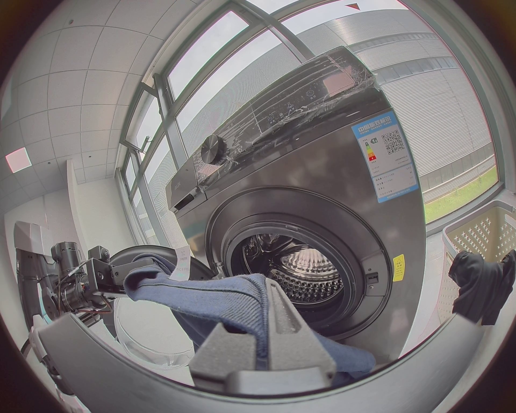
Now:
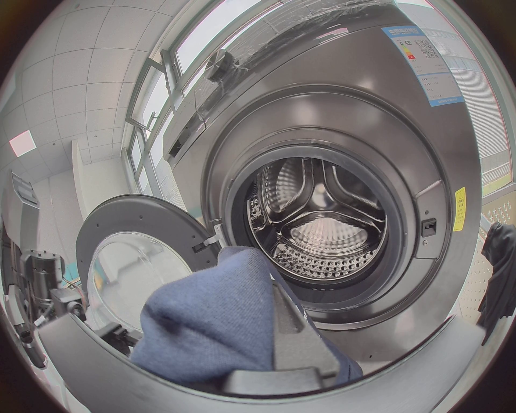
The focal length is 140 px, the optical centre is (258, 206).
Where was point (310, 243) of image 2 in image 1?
[298, 267]
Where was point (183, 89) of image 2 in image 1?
[177, 114]
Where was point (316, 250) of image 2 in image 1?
[304, 274]
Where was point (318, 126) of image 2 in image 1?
[289, 214]
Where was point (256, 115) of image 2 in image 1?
[245, 199]
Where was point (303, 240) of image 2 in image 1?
[292, 265]
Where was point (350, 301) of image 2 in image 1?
[323, 321]
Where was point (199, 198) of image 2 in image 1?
[204, 246]
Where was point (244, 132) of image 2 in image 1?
[237, 209]
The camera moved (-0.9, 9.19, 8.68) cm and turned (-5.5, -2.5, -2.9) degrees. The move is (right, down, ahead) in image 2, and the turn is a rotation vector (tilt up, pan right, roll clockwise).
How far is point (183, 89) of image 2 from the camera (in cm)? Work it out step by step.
Same point in image 1: (177, 114)
Lens distortion: too large to triangulate
Depth ≈ 121.9 cm
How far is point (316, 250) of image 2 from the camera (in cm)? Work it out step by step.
Same point in image 1: (304, 274)
Lens distortion: too large to triangulate
Depth ≈ 49.2 cm
